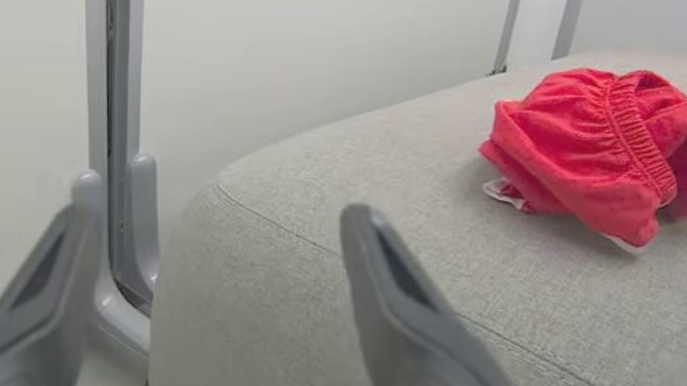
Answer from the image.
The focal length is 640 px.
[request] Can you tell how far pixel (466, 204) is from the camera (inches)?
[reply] Approximately 17.3 in.
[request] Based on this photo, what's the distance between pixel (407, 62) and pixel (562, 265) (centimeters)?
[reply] My estimate is 87.4 cm.
